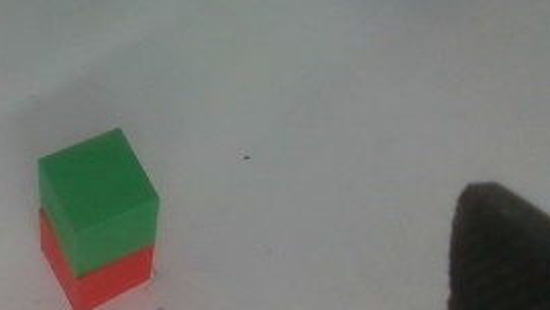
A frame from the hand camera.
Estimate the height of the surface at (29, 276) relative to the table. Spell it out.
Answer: zero centimetres
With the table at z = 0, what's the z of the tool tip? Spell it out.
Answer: forty-three centimetres
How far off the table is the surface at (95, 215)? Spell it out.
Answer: eleven centimetres
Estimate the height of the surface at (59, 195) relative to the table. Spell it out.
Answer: eleven centimetres
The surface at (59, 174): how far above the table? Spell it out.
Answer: eleven centimetres
